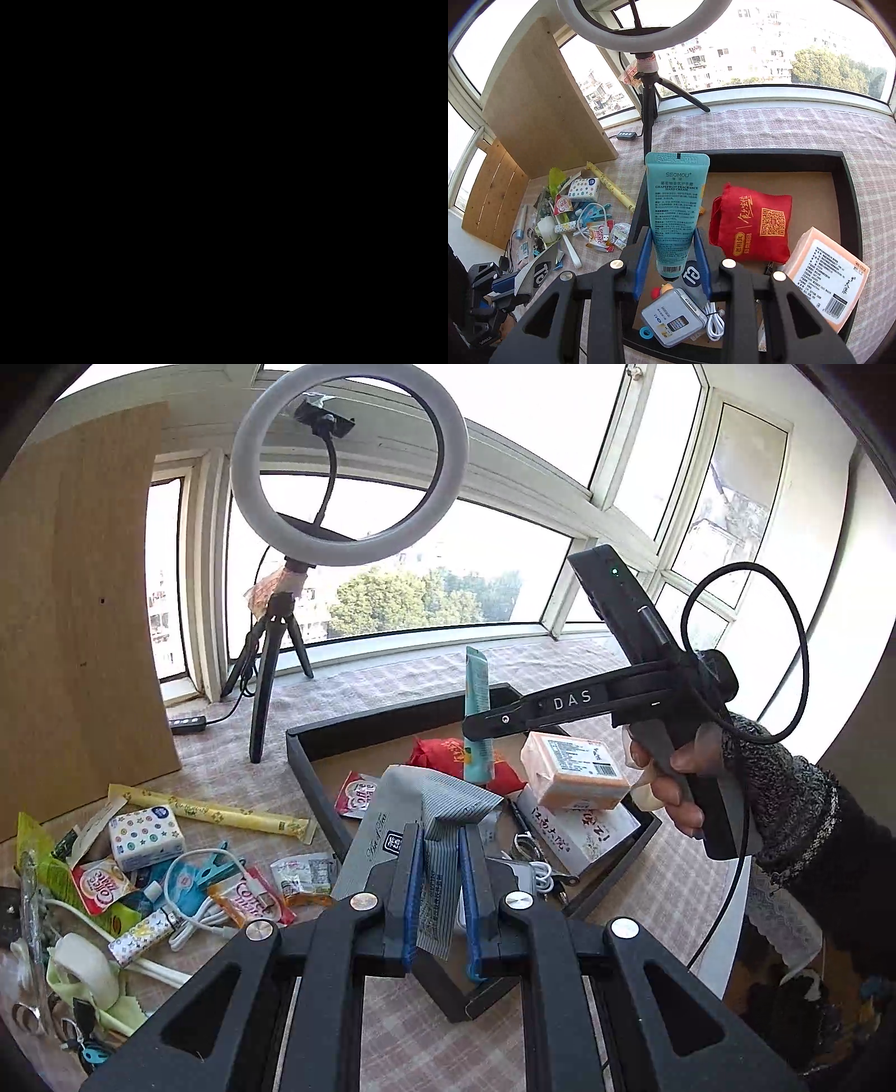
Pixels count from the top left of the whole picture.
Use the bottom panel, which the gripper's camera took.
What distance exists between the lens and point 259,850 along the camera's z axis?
280 mm

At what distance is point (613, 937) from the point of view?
0.209 ft

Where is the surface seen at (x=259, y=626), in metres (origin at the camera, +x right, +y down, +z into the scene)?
(-0.214, -0.134, 0.342)

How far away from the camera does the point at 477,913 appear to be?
0.079 m

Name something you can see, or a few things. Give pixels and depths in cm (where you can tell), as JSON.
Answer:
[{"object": "tripod", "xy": [270, 665], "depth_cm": 34.2}, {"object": "wooden board", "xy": [73, 615]}, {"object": "black tray", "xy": [358, 728], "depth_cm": 39.7}, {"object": "tissue pack", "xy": [146, 840]}, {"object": "grey striped packet", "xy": [431, 801]}]

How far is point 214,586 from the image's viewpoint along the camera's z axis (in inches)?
12.65

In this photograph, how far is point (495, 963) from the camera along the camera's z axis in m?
0.068

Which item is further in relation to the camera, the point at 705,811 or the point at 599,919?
the point at 599,919

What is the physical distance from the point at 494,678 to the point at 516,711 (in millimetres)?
475

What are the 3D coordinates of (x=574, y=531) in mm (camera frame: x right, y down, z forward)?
(339, -548, 722)

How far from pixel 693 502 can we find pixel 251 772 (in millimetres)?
1840

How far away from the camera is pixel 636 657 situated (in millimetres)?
168

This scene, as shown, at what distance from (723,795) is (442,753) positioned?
284 mm

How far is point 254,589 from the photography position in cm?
29.5

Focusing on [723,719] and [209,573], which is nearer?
[723,719]

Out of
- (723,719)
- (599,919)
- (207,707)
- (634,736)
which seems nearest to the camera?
(723,719)

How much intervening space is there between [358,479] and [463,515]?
9.66 inches

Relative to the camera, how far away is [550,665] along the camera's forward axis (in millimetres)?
787
